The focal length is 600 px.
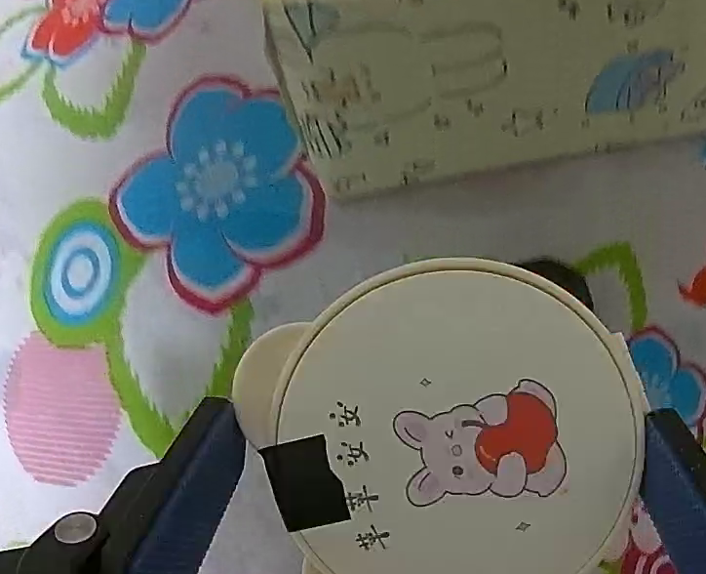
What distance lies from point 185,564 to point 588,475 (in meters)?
0.074

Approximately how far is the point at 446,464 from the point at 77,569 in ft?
0.222

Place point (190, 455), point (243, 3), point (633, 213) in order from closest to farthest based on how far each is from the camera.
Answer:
point (190, 455) < point (633, 213) < point (243, 3)

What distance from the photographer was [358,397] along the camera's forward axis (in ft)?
0.368

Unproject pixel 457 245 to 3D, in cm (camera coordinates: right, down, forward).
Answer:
(3.5, -1.4, 19.5)

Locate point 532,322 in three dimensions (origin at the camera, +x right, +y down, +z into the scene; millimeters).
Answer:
(34, 7, 110)

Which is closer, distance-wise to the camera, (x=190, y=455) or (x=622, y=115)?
(x=190, y=455)

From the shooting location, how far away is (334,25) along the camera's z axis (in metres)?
0.121

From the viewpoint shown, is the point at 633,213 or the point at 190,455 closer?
the point at 190,455

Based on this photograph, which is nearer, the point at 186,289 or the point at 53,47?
the point at 186,289

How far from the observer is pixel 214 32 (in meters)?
0.240

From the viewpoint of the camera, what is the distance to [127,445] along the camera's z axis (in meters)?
0.195

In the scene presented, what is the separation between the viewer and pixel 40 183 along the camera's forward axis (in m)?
0.232

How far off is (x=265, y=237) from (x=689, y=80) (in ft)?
0.488

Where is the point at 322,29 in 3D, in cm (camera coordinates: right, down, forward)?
(-0.8, -5.5, 12.1)

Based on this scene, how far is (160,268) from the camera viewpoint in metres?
0.211

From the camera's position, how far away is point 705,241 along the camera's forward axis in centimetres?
18.1

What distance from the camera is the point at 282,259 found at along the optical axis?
204 millimetres

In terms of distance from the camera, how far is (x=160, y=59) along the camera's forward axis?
240mm

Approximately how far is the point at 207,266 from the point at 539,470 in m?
0.141

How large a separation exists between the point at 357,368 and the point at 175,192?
0.445 ft

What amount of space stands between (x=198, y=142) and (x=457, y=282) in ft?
0.488

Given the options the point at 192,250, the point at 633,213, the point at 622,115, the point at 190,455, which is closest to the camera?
the point at 190,455
